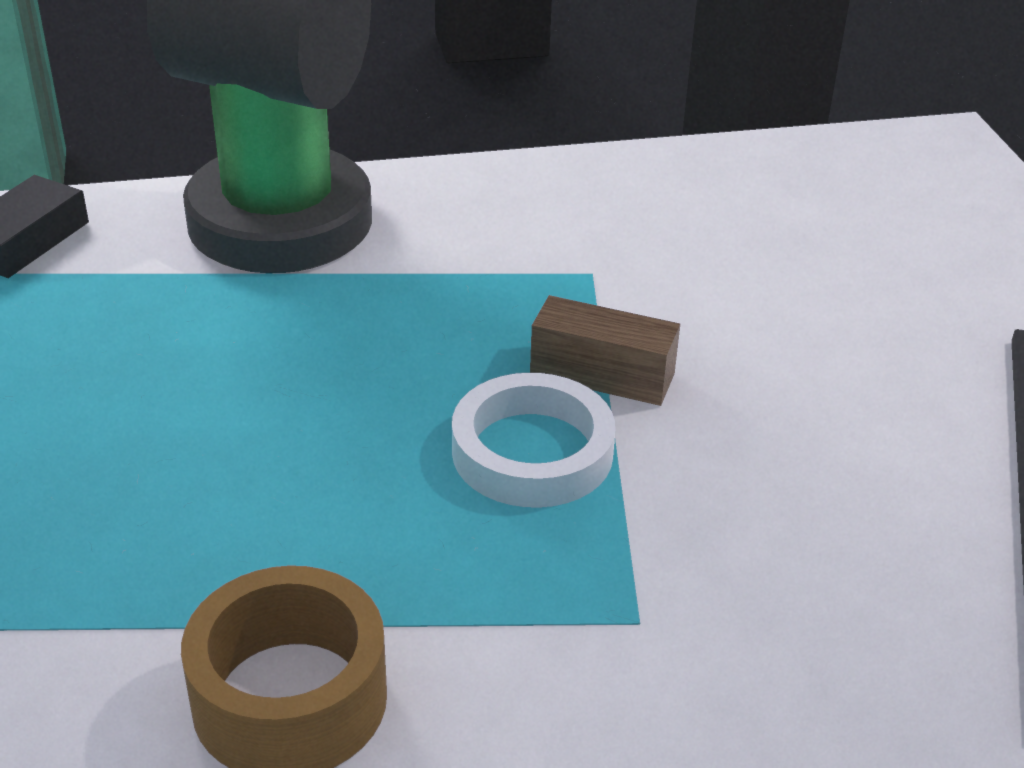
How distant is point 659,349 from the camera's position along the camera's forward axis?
36.91 inches

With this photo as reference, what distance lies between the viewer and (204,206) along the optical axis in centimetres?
107.7

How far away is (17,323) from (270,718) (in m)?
0.448

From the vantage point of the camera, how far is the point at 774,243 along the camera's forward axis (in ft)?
3.680

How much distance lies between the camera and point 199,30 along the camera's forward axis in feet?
3.207

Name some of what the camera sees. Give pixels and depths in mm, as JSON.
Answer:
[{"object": "block", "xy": [605, 349], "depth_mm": 947}]

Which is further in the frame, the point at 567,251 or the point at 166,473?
the point at 567,251

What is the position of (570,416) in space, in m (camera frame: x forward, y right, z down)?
(0.939, 0.038, 0.021)

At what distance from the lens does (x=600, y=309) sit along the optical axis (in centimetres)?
97.1

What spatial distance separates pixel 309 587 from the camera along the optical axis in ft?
2.497

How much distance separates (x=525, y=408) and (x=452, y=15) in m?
2.174

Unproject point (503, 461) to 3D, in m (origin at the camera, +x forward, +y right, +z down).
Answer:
(0.877, -0.005, 0.047)

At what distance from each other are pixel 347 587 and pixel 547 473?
0.535ft

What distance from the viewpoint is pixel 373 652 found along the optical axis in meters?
0.725

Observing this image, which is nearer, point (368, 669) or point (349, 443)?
point (368, 669)

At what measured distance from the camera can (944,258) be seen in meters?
1.110

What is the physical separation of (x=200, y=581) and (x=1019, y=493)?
1.649 feet

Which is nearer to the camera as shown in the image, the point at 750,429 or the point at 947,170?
the point at 750,429
